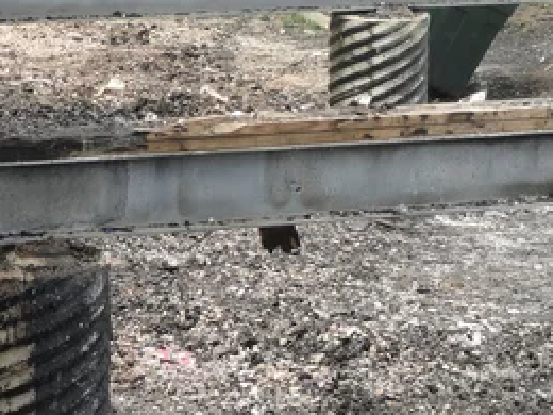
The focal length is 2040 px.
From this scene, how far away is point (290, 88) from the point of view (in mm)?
12736

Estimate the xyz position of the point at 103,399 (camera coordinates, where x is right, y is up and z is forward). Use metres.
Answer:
(-0.59, -0.65, 6.92)

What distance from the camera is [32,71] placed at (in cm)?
1321

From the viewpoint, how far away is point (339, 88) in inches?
438

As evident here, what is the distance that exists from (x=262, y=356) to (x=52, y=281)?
169 centimetres

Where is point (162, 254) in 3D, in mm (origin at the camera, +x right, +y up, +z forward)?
(-528, -217, 9445)

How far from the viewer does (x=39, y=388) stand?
6776 mm

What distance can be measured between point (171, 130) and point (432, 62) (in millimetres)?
5869

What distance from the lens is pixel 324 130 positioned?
7.04m

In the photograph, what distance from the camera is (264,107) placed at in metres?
12.3

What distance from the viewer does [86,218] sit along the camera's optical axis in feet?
22.3

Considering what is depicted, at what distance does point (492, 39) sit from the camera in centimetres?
1244

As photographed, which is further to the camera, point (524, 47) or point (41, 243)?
point (524, 47)

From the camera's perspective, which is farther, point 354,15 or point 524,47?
point 524,47

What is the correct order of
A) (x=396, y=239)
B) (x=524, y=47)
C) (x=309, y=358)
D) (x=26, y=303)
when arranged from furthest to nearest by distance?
(x=524, y=47)
(x=396, y=239)
(x=309, y=358)
(x=26, y=303)

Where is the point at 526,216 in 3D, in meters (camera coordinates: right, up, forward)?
(1.25, -0.04, 10.28)

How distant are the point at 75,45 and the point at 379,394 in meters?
6.64

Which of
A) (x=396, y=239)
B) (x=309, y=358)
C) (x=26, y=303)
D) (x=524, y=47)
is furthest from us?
(x=524, y=47)

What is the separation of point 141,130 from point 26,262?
23.1 inches

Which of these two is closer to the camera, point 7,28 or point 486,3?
point 486,3

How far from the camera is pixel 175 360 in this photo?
8105mm

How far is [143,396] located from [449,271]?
217 centimetres

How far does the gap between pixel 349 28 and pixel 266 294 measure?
2.52m
